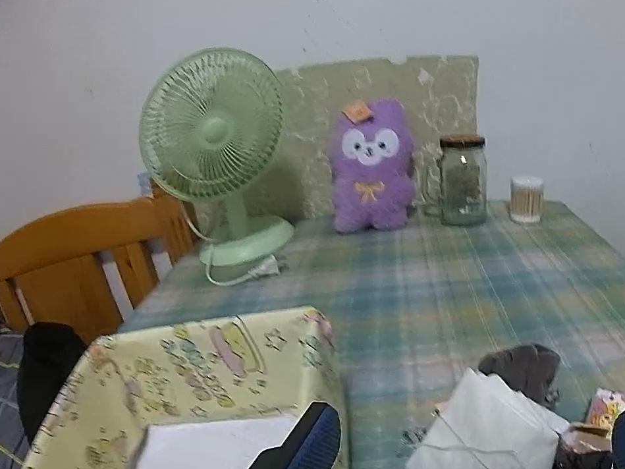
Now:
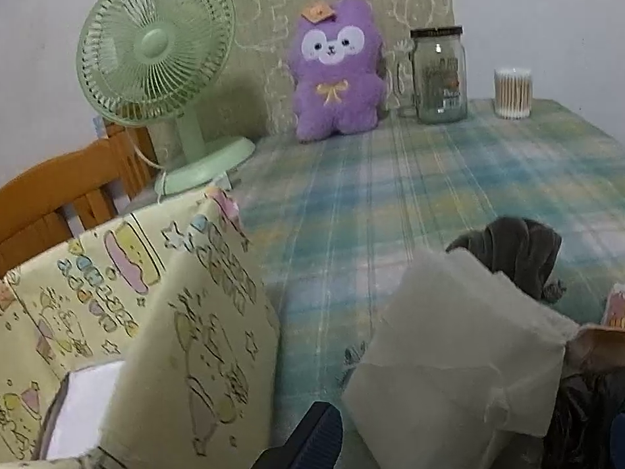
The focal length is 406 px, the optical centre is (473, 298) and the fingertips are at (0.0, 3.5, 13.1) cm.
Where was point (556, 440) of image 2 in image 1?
out of view
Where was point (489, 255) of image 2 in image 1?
[510, 373]
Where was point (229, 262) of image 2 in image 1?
[328, 369]
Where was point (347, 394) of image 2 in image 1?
[410, 465]
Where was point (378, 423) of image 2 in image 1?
out of view
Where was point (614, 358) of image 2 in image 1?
[590, 445]
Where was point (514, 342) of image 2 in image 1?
[528, 436]
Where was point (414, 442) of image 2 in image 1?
out of view
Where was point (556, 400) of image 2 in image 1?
out of view
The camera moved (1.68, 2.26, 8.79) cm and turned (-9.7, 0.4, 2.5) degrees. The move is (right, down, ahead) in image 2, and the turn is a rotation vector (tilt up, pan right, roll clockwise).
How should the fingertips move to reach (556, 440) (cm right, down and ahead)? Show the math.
Same point in image 1: out of view, so can't triangulate
Depth: about 12.2 cm
Right of the camera: about 2.6 cm
Down from the camera: about 4.5 cm
From the fingertips = (right, down, depth) - fingertips = (2.6, 4.5, 12.2) - (0.0, 3.5, 13.1) = (2.6, 1.0, -0.9) cm
Between the fingers? maybe
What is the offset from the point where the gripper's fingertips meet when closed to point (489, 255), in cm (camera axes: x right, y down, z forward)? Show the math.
Same point in image 1: (510, 373)
Lens distortion: small
Corrected for the turn = (510, 373) rotated by (9.7, -0.4, -2.5) degrees = (508, 302)
Shift in y = 302 - 255 = 47 px
Pixels from centre = 302 - 298 = 4 px
Depth = (focal length * move down - pixels from centre * move ahead) / shift = (406 * 2.26 - 4 * 8.79) / 47 = (917.56 - 35.16) / 47 = 882.4 / 47 = 18.8 cm
Right of the camera = (x - centre x) * depth / focal length = (489 - 473) * 18.8 / 406 = 0.7 cm
Down from the camera = (y - centre y) * depth / focal length = (255 - 298) * 18.8 / 406 = -2.0 cm
From the fingertips = (right, down, depth) - fingertips = (0.7, -2.0, 18.8) - (0.0, 3.5, 13.1) = (0.7, -5.5, 5.7) cm
Between the fingers? no
